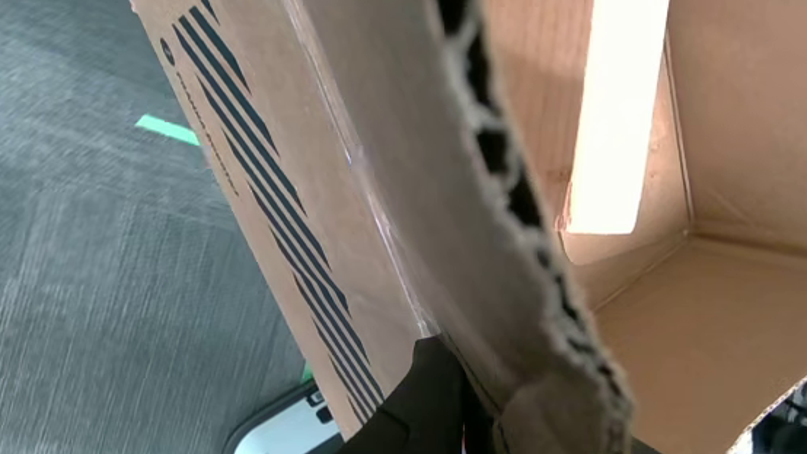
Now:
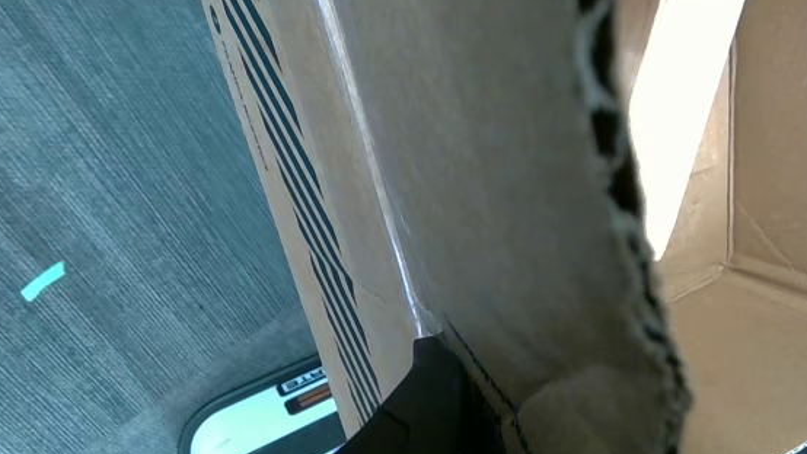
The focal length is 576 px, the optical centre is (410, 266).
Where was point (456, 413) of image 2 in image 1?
on the gripper
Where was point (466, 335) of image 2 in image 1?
on the gripper
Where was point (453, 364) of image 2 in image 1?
on the gripper
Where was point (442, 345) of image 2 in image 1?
on the gripper
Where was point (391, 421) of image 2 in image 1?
on the gripper
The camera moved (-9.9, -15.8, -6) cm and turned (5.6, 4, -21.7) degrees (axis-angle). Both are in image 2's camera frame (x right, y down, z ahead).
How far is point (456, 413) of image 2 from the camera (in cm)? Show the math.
Same point in image 1: it moves with the camera, so can't triangulate
Depth ≈ 7.2 cm
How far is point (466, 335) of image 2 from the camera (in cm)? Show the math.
Same point in image 1: it moves with the camera, so can't triangulate
Depth ≈ 8.8 cm
